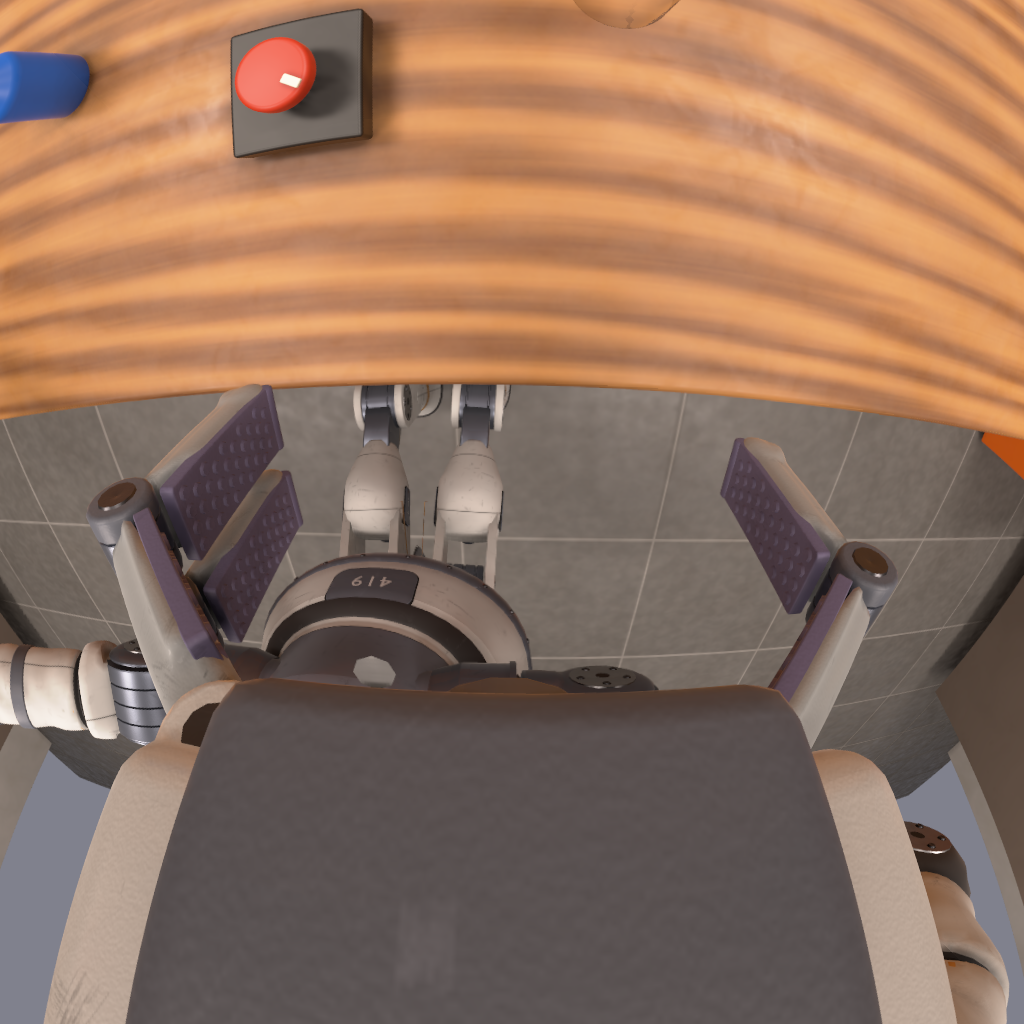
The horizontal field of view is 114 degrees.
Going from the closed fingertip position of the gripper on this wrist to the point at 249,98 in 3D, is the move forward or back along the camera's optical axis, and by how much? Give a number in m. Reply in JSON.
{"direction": "forward", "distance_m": 0.061}

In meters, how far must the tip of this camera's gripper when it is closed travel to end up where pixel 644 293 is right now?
0.258

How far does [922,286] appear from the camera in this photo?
0.991 ft

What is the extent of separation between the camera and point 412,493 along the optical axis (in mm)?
1464

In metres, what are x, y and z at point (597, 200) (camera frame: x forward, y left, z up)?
(0.290, -0.056, 0.204)

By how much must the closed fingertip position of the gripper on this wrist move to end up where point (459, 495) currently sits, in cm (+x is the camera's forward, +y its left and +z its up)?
(63.5, 7.8, 1.1)

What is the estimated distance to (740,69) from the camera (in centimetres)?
22.5

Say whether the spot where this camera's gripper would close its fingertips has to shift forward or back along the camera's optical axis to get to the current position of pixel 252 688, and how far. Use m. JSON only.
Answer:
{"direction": "back", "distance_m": 0.109}

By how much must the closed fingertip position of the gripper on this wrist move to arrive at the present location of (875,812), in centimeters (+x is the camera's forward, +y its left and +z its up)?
(-9.9, -3.5, -4.2)

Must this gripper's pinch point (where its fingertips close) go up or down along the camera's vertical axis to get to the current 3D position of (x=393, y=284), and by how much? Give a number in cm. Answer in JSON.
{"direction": "up", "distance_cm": 14.4}

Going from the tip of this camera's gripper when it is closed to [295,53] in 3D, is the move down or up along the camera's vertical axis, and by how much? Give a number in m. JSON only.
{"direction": "up", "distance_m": 0.234}

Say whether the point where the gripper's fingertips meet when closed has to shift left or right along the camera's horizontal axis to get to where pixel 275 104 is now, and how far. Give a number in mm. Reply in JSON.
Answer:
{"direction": "left", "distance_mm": 129}

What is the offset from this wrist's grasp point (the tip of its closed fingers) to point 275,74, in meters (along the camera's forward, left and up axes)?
(0.055, 0.129, 0.226)

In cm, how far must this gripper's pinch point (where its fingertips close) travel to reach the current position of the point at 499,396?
72.4

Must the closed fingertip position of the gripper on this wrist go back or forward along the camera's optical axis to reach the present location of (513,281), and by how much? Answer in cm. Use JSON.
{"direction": "forward", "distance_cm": 19.4}

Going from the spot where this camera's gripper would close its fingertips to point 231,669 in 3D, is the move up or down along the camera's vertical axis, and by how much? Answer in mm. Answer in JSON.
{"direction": "down", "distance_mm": 35}

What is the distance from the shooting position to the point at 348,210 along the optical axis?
0.292 metres

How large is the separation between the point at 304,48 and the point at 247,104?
0.045 metres

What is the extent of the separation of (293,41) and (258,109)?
0.146 feet

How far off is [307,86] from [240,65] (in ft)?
0.149
